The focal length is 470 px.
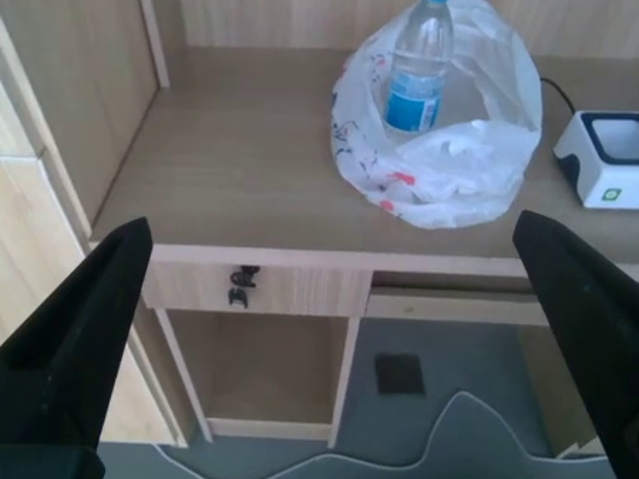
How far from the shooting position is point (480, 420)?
42.94 inches

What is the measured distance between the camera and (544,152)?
0.647 metres

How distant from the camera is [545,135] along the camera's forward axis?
2.205 feet

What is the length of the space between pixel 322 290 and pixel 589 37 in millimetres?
623

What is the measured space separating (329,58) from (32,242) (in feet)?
1.709

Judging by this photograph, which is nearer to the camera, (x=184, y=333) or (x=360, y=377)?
(x=184, y=333)

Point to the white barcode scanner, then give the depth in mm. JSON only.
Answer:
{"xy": [621, 158], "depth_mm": 559}

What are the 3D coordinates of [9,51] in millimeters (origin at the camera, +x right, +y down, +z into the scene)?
(-249, -151, 370)

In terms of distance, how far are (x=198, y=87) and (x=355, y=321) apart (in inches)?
16.20

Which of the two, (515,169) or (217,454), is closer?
(515,169)

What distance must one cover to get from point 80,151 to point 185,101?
22.7 cm

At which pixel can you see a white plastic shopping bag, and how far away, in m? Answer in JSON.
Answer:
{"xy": [457, 155], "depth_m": 0.463}

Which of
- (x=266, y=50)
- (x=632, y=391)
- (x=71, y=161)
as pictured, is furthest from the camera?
(x=266, y=50)

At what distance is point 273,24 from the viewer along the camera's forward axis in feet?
2.501

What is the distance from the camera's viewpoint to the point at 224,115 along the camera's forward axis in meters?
0.658

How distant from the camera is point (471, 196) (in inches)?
20.08

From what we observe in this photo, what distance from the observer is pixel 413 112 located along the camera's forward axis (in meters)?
0.540

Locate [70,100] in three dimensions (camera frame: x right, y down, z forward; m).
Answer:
(-0.244, -0.136, 0.455)

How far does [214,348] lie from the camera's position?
93.2 cm

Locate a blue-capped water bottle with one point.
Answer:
(416,73)
